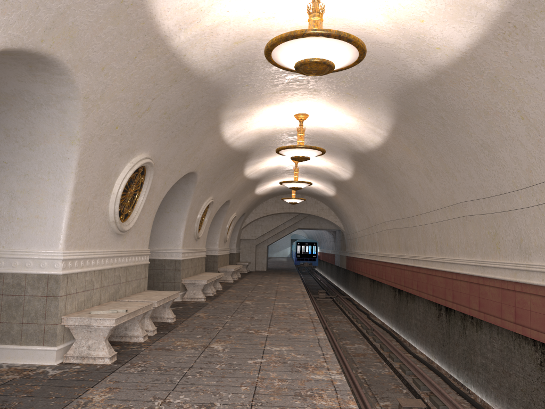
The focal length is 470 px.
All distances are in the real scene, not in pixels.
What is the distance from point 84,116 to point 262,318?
529 centimetres

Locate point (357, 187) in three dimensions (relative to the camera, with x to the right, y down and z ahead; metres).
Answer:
(2.68, -0.53, 14.92)

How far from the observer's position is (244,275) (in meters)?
21.4

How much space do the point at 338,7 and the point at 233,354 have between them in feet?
14.0

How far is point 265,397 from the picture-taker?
4226 millimetres

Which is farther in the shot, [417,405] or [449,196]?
[449,196]

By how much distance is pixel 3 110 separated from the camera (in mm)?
4751

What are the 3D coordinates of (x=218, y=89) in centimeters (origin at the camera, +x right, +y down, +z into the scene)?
(-80, -171, 702)

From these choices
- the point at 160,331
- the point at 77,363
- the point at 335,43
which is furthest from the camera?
the point at 160,331

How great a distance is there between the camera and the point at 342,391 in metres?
4.48

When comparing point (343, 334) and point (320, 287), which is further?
point (320, 287)

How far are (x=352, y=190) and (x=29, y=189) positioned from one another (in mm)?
11931

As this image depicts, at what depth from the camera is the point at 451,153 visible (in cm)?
740

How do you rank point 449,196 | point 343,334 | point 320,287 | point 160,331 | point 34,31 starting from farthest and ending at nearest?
point 320,287 > point 343,334 > point 449,196 > point 160,331 > point 34,31

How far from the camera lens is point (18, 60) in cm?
400

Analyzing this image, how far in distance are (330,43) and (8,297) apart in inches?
171

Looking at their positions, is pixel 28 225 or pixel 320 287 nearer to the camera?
pixel 28 225

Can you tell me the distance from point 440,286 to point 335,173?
6.46 meters

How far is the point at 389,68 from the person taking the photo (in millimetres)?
6433

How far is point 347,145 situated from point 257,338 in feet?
19.2

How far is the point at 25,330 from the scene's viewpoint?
5.17 meters

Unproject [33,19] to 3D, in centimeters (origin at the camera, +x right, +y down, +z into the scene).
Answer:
(-175, -135, 344)

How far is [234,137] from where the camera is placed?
992cm
